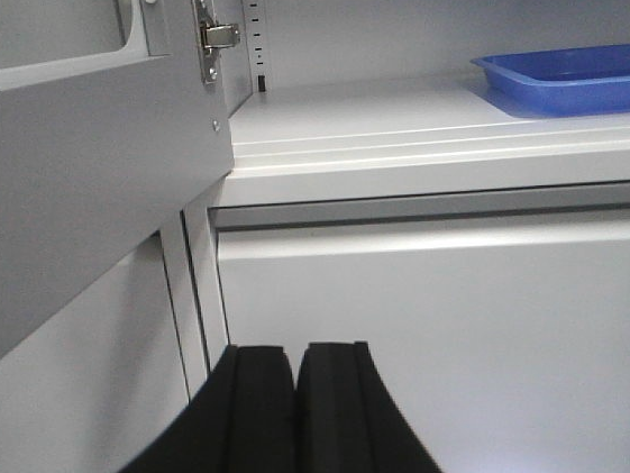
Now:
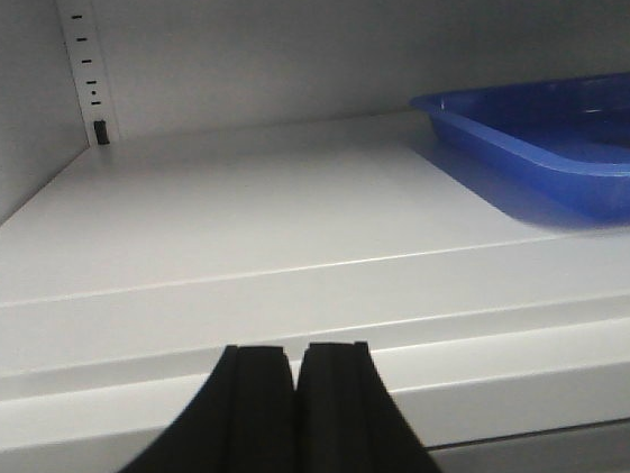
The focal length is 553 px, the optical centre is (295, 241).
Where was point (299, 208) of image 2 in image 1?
[392, 115]
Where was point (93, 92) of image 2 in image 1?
[259, 56]
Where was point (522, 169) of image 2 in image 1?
[521, 90]
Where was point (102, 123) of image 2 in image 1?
[263, 77]
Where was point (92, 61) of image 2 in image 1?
[260, 34]
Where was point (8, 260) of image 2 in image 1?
[239, 132]
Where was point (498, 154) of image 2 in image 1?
[512, 85]
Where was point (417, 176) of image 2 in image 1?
[466, 102]
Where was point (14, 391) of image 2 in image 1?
[268, 163]
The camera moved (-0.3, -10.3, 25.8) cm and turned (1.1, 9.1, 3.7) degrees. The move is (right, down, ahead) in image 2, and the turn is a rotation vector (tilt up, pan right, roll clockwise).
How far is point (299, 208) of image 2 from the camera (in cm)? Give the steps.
Match in image 1: (392, 115)
Lens distortion: small
Without the rotation = (392, 115) rotated by (-1.1, -9.1, -3.7) degrees = (295, 125)
Disparity in y = 125 - 208 = -83 px
Pixels from centre = 125 - 241 = -116 px
Depth = (focal length × move down - pixels from centre × move ahead) / disparity = (553 × (-10.3) - (-116) × 25.8) / (-83) = (-5695.9 - (-2992.8)) / (-83) = -2703.1 / (-83) = 32.6 cm
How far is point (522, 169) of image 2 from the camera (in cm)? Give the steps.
Match in image 1: (521, 90)
Lens distortion: small
Without the rotation = (521, 90) rotated by (-1.1, -9.1, -3.7) degrees = (414, 98)
Disparity in x = 414 - 522 = -108 px
Pixels from centre = 414 - 295 = 119 px
Depth = (focal length × move right - pixels from centre × move ahead) / disparity = (553 × (-0.3) - 119 × 25.8) / (-108) = (-165.9 - 3070.2) / (-108) = -3236.1 / (-108) = 30.0 cm
